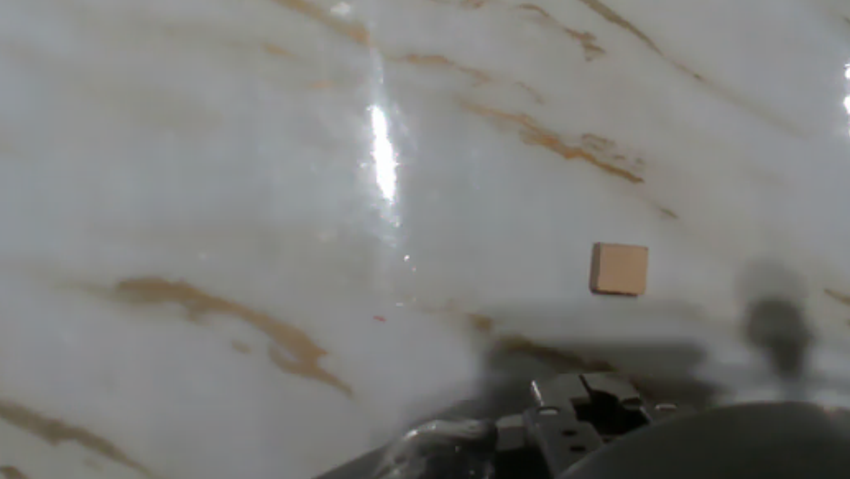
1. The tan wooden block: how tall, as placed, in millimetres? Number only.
20
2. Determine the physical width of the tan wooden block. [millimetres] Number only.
22
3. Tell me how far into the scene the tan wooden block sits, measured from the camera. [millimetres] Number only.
310
